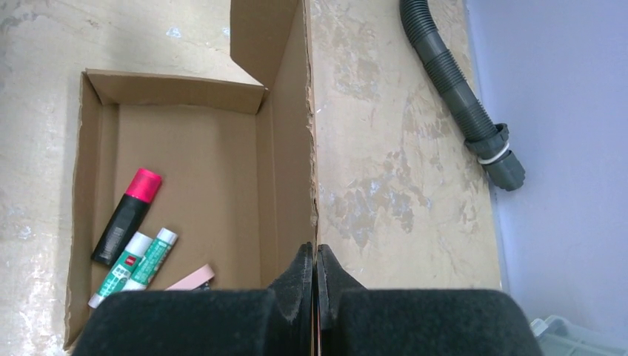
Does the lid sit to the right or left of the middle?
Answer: left
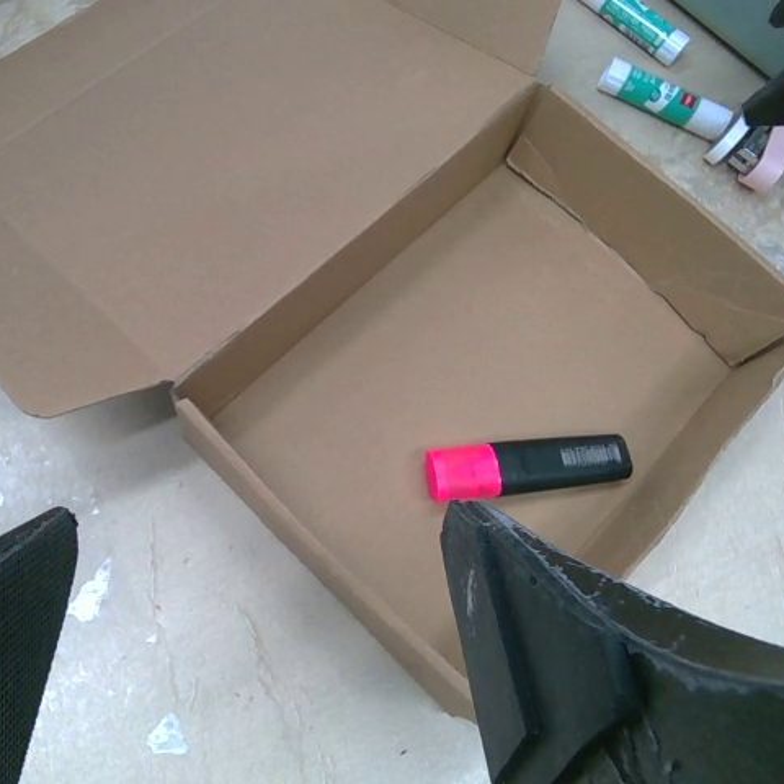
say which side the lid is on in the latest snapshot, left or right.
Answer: left
